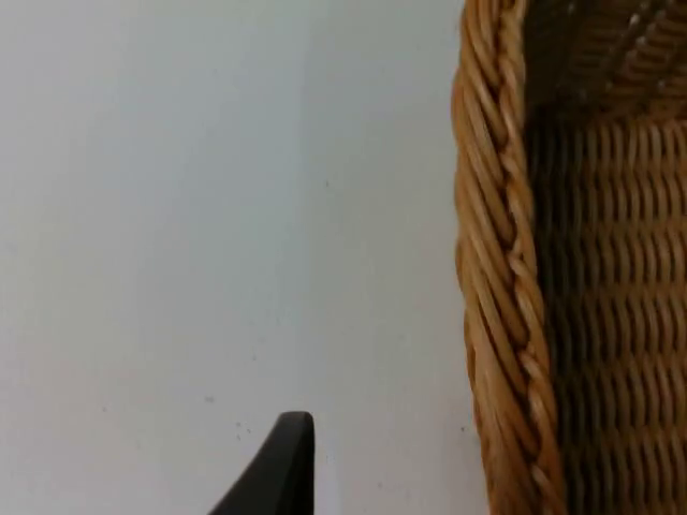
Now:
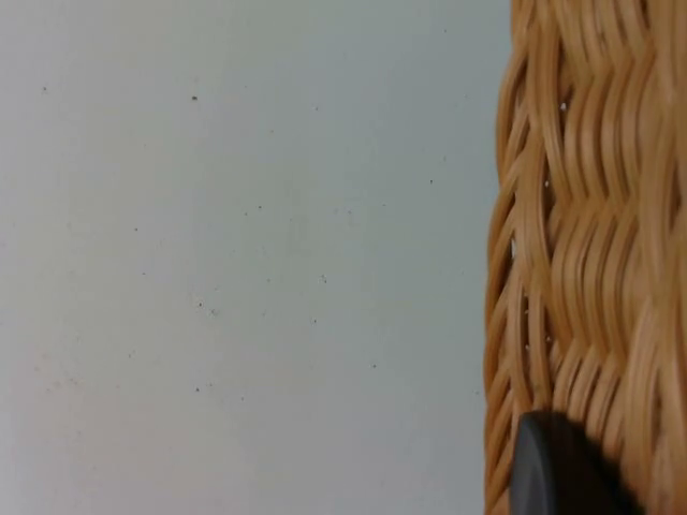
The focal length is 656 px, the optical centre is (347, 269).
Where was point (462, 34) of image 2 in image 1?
out of view
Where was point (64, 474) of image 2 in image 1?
out of view
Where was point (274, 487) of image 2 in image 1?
out of view
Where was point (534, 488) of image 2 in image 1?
on the gripper
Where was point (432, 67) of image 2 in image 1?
out of view
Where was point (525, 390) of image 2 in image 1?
moved
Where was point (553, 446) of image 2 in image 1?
on the gripper
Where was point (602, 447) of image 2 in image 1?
on the gripper
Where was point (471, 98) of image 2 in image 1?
out of view
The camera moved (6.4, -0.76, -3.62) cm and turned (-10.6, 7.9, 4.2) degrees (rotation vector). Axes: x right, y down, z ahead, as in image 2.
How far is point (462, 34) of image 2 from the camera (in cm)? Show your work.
Match in image 1: out of view, so can't triangulate
Depth by eye: about 26.4 cm
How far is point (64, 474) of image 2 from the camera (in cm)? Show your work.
Match in image 1: out of view, so can't triangulate
Depth by eye: about 23.5 cm
